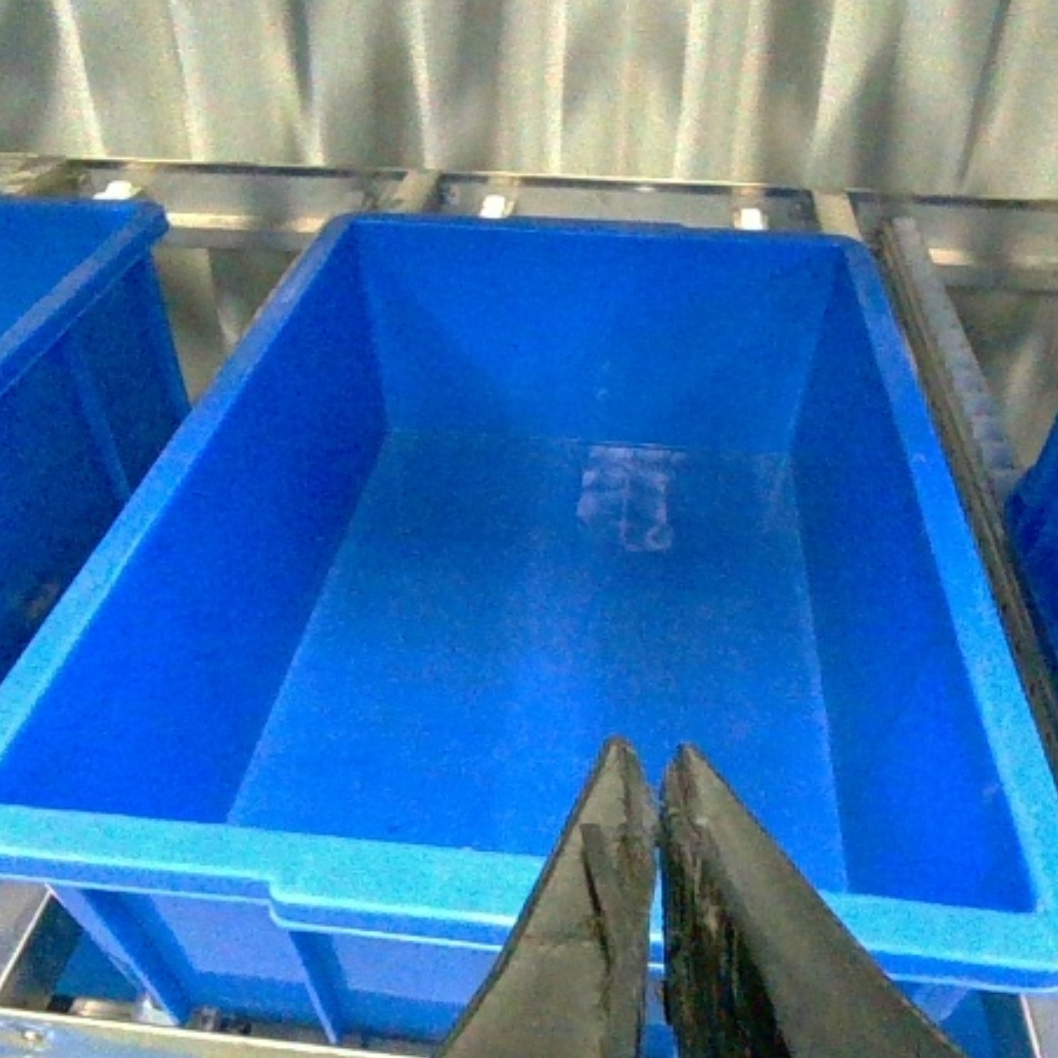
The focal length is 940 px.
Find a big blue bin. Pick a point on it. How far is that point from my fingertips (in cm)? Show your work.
Where the fingertips would meet: at (642, 763), depth ≈ 10.2 cm
Big blue bin: at (521, 493), depth ≈ 69.8 cm
Ahead = object depth - fingertip depth = 69.8 - 10.2 = 59.6 cm
Right of the fingertips ≈ -3.7 cm
Down from the fingertips ≈ -7.5 cm
Total distance = √(ahead² + right² + down²) = √(59.6² + (-3.7)² + (-7.5)²) = 60.2 cm
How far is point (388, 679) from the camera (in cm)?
54.8
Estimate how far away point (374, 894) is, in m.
0.261
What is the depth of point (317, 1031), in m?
0.379
